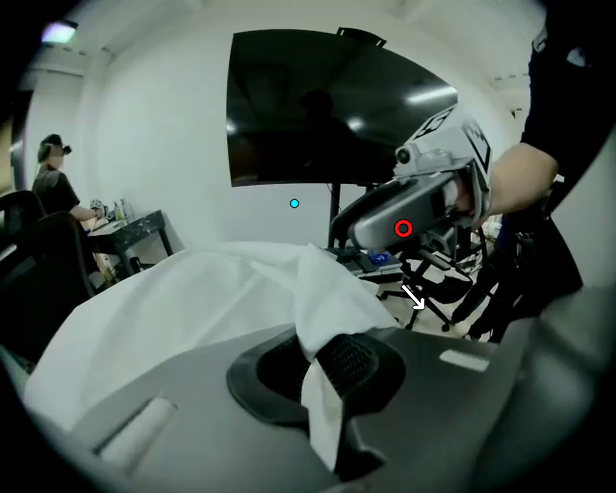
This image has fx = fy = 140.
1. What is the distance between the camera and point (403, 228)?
91 millimetres.
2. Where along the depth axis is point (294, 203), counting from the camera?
989 millimetres.
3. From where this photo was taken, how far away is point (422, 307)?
1079 millimetres.
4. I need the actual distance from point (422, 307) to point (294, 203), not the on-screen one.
1445 millimetres.
